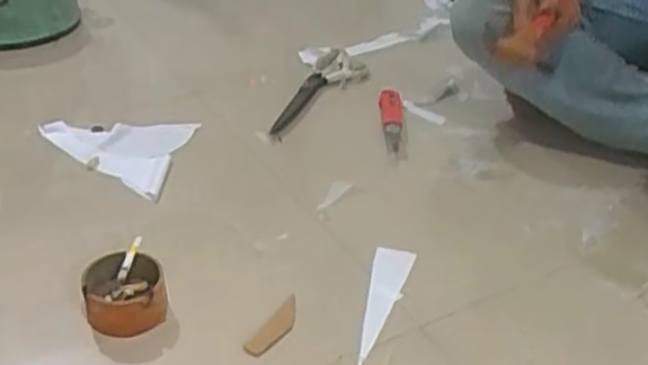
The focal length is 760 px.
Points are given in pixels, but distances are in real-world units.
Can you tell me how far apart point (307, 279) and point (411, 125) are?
41.2 cm

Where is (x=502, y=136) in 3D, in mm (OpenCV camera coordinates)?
(278, -71, 1184)

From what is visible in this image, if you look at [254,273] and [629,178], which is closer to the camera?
[254,273]

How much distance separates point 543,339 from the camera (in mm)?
781

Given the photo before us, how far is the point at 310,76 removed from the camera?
1.289 metres

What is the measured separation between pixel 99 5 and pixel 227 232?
0.941 m

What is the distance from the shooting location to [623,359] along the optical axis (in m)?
0.772

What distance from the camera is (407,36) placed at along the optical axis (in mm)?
1499

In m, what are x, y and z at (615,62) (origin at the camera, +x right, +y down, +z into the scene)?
(0.398, -0.163, 1.039)

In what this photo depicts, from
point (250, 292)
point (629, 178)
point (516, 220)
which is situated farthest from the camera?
point (629, 178)

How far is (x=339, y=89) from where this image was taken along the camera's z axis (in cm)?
127.7

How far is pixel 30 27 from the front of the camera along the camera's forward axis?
1.435 metres

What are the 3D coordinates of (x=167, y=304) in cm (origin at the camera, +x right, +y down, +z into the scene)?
(-16.4, 12.8, 78.8)

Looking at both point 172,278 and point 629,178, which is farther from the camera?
point 629,178

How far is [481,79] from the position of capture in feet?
4.237

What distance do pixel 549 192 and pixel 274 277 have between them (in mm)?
416

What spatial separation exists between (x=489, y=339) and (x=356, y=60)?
70.4 cm

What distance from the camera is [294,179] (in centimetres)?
102.8

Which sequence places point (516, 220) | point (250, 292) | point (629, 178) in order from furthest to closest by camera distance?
point (629, 178) > point (516, 220) > point (250, 292)

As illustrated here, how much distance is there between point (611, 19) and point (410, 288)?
1.865 feet

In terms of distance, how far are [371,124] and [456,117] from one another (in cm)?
15.8

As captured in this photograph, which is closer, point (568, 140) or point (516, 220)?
point (516, 220)

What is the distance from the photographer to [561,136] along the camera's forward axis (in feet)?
3.768
